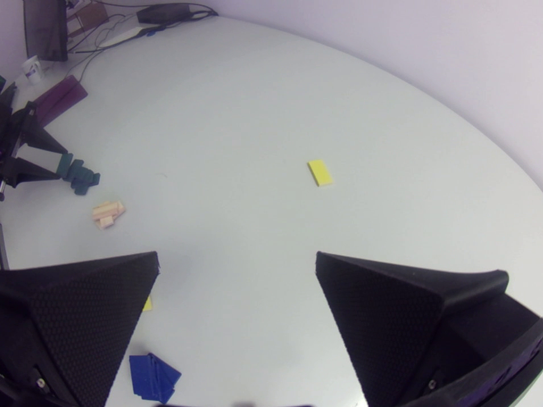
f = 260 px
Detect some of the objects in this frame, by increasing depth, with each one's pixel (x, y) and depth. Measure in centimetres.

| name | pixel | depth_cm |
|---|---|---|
| yellow rectangular block | [99, 212] | 31.8 |
| blue block | [65, 162] | 33.0 |
| yellow rectangular block | [318, 167] | 34.9 |
| blue block | [85, 175] | 35.4 |
| black power adapter | [168, 13] | 76.5 |
| white power strip | [131, 32] | 83.1 |

